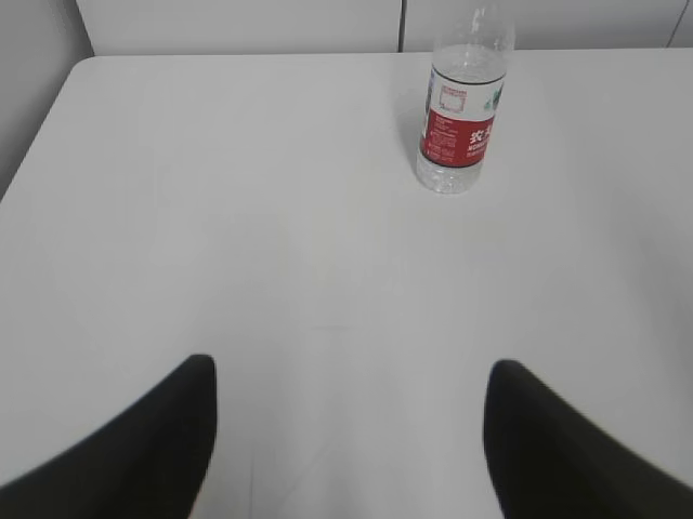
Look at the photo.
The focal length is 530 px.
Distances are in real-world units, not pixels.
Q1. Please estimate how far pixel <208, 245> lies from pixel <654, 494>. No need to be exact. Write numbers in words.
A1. seventeen inches

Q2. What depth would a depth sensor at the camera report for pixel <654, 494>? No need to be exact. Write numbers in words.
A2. three inches

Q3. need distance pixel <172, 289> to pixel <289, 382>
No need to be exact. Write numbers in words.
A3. five inches

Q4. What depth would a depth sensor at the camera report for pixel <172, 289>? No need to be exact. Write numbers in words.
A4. seventeen inches

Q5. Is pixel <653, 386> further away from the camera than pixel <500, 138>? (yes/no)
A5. no

